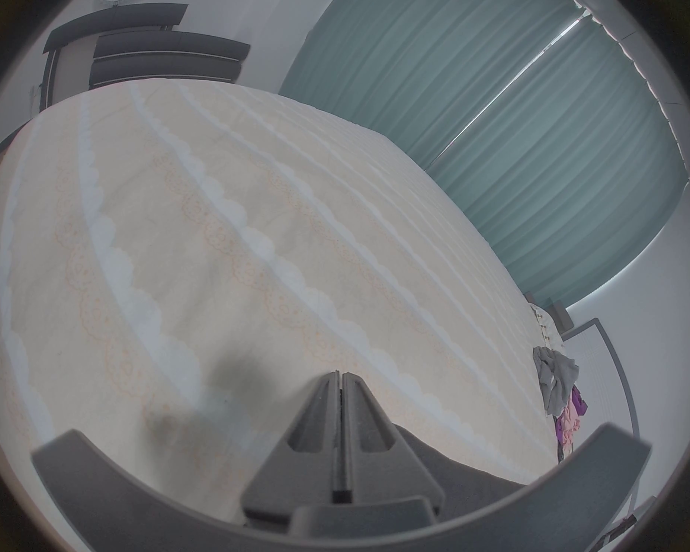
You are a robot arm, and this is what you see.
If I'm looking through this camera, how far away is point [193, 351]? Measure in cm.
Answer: 6.7 centimetres, roughly.
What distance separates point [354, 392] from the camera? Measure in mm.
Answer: The camera is 77 millimetres from point [354, 392].
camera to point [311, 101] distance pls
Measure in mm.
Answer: 1453 millimetres or so.
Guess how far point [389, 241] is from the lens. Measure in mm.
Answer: Somewhere near 217 millimetres.
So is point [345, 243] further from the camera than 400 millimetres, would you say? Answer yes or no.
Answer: No.
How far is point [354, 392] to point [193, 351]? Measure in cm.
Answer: 7.3 centimetres or so.
